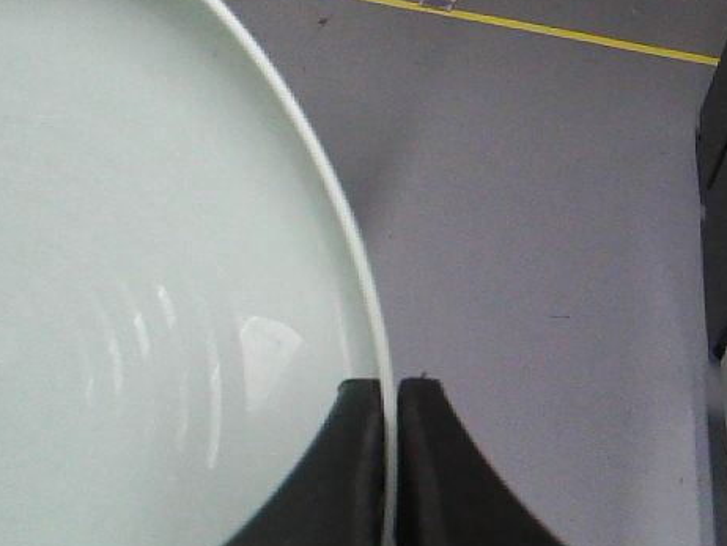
point [540, 288] depth from viewpoint	1.64 metres.
point [576, 444] depth from viewpoint	1.36 metres.
point [354, 375] depth from viewpoint	0.13 metres.
